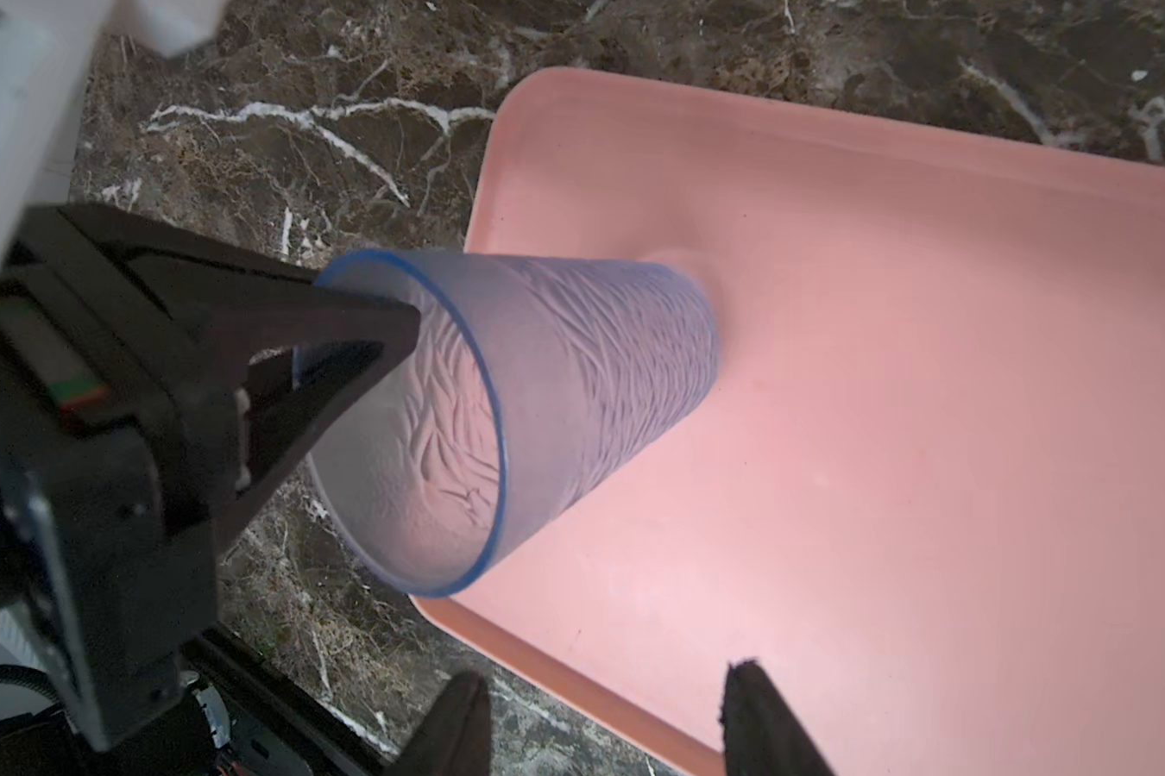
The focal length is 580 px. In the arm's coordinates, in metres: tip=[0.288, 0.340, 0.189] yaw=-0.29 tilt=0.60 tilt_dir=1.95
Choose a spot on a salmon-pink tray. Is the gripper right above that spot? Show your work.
Salmon-pink tray: pixel (1042, 489)
Spot straight below the gripper: (757, 487)
Offset right in the image ~ 0.103 m
Offset up in the image ~ 0.006 m
Image right, in the arm's axes = (cos(yaw), sin(yaw)) = (cos(-0.29), sin(-0.29)) = (0.958, -0.286)
Image up, in the arm's axes = (-sin(yaw), cos(yaw)) = (0.286, 0.958)
Move = offset right * image right + offset up * image up = 0.103 * (0.958, -0.286) + 0.006 * (0.286, 0.958) = (0.100, -0.024) m
Target = tip + move = (0.288, 0.340) + (0.100, -0.024) = (0.388, 0.316) m
Length of the move = sqrt(0.100**2 + (-0.024)**2) = 0.103 m
Lined up (within 0.02 m)? 0.103 >= 0.02, so no
